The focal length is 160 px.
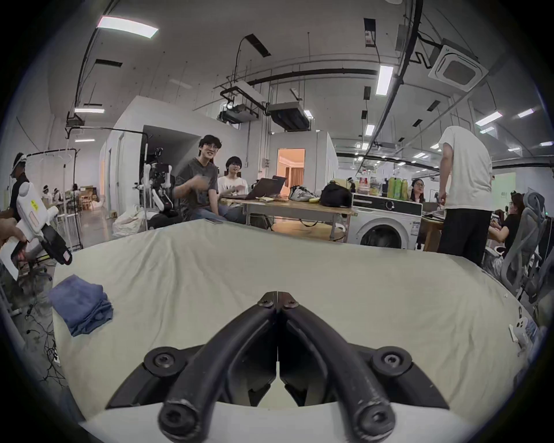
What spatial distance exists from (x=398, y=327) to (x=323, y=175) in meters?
6.064

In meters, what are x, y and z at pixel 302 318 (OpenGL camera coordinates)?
(0.013, -0.047, -0.071)

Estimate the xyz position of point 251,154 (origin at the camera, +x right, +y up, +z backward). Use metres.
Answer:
(-0.973, 2.561, -5.888)

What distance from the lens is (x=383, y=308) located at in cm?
33.0

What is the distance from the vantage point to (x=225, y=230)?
956 mm

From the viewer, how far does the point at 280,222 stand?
6.192 feet

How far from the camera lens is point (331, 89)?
4762 millimetres

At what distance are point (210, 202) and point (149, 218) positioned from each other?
1.677 metres

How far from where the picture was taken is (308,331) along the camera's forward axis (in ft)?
0.204

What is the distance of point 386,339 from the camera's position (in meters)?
0.233

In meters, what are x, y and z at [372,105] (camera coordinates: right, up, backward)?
(4.118, 4.983, -5.084)

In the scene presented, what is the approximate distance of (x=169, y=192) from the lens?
2659mm

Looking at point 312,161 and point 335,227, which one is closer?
point 335,227

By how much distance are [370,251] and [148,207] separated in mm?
4114

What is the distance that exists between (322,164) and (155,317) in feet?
20.544

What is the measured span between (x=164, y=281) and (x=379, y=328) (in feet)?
1.873

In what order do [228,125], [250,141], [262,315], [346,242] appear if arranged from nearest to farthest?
[262,315]
[346,242]
[228,125]
[250,141]

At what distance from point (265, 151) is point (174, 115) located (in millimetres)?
3697

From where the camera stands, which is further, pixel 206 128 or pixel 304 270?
pixel 206 128

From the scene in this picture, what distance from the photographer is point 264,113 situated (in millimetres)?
5264

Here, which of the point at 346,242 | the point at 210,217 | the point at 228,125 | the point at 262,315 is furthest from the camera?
the point at 228,125

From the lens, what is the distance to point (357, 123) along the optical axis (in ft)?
20.791

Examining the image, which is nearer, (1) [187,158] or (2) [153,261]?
(2) [153,261]
